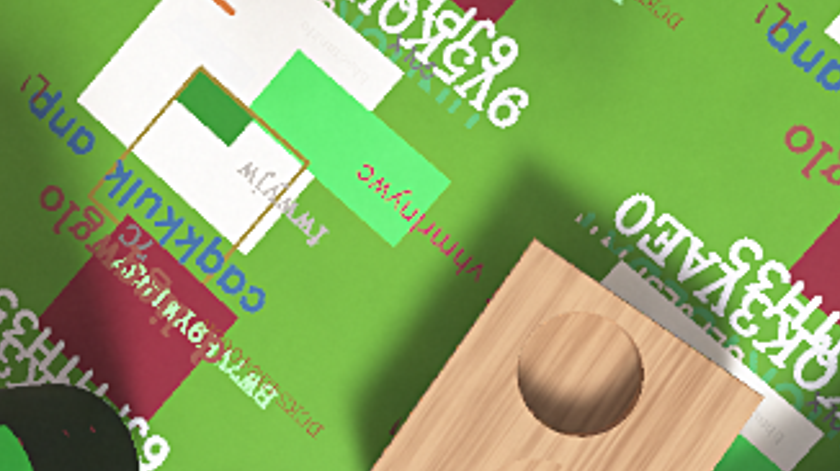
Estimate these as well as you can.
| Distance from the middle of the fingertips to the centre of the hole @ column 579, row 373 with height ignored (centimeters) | 5 cm |
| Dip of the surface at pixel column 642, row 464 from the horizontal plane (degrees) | 0° |
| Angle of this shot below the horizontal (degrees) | 77° |
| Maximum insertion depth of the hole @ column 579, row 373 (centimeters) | 1 cm |
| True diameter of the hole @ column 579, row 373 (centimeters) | 4 cm |
